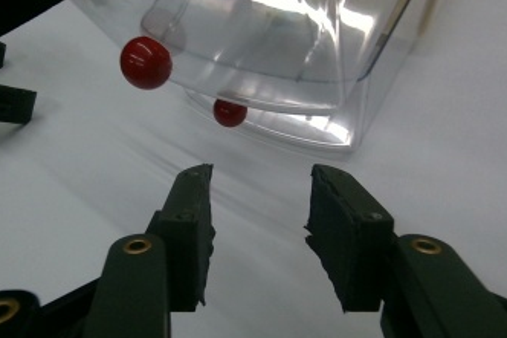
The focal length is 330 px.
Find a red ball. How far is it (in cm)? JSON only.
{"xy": [145, 61], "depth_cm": 10.9}
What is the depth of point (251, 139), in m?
0.196
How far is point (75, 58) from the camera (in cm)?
28.3
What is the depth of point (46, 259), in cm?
16.9
